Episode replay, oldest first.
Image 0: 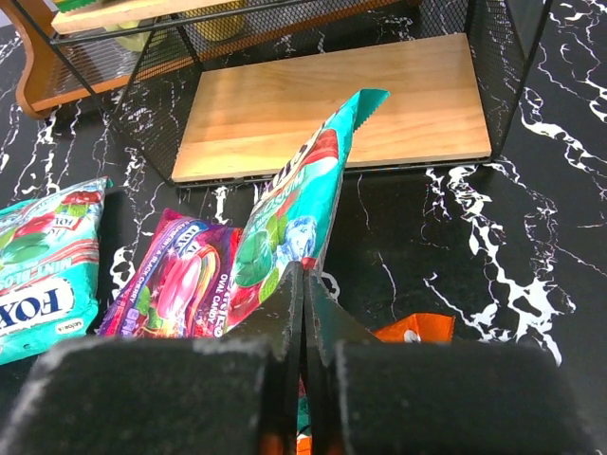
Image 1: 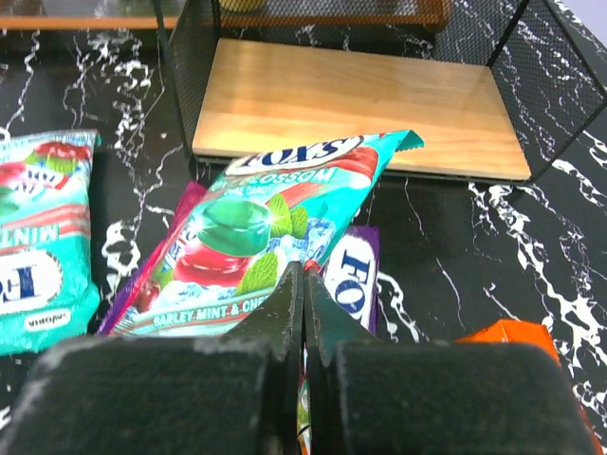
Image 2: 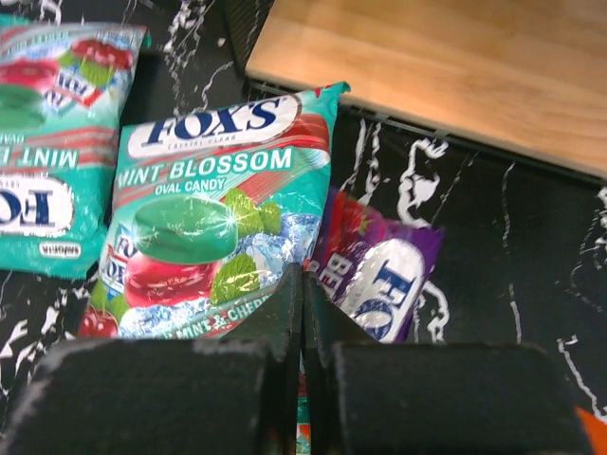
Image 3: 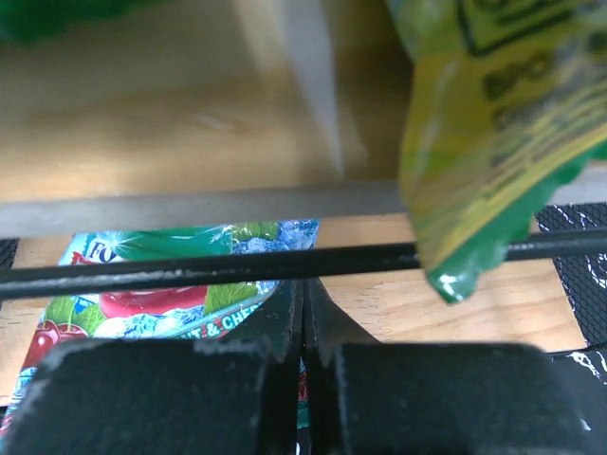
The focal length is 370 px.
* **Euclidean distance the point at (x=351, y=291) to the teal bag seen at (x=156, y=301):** 93 mm
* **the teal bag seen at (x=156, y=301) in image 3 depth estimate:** 151 mm
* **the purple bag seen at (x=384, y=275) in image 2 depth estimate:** 184 mm
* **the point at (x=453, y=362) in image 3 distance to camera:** 33 mm
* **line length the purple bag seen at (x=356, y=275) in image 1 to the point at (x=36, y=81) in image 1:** 337 mm
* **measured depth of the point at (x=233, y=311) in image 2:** 154 mm
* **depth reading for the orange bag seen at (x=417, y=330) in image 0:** 235 mm
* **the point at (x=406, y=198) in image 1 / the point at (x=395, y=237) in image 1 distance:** 41 mm
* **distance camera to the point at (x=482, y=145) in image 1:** 328 mm
